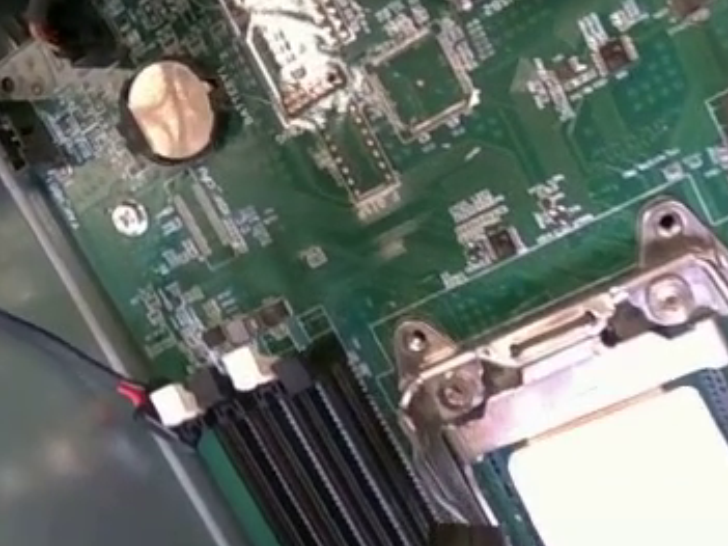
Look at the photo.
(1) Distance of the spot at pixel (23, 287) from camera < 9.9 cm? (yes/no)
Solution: No.
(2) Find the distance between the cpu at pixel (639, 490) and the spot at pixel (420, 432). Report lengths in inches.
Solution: 1.9 in.
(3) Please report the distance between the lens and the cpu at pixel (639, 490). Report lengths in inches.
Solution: 6.3 in.
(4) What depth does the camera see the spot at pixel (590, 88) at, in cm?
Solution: 15.4 cm.
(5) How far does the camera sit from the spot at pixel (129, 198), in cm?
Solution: 18.9 cm.
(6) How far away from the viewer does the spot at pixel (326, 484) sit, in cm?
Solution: 18.7 cm.
